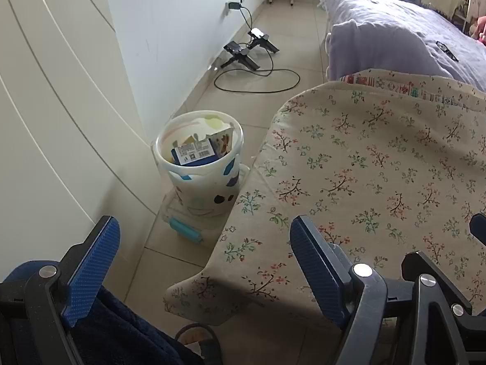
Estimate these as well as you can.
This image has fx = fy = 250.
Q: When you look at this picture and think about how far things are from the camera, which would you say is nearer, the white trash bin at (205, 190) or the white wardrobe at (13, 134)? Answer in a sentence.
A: Between the white trash bin at (205, 190) and the white wardrobe at (13, 134), the one closer to the camera is the white wardrobe.
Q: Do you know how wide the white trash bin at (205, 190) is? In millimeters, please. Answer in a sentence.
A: The white trash bin at (205, 190) is approximately 172 millimeters in width.
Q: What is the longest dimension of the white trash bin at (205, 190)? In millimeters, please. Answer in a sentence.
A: At full length, the white trash bin at (205, 190) measures close to 253 millimeters.
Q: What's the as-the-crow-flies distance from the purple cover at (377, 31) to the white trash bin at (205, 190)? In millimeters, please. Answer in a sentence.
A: The distance of the purple cover at (377, 31) from the white trash bin at (205, 190) is about 533 millimeters.
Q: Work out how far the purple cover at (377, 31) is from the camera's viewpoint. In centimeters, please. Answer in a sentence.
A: Relative to the camera, the purple cover at (377, 31) sits at a depth of 42.6 centimeters.
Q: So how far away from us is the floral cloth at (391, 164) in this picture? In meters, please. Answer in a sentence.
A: From the lens, the floral cloth at (391, 164) is about 0.419 meters away.
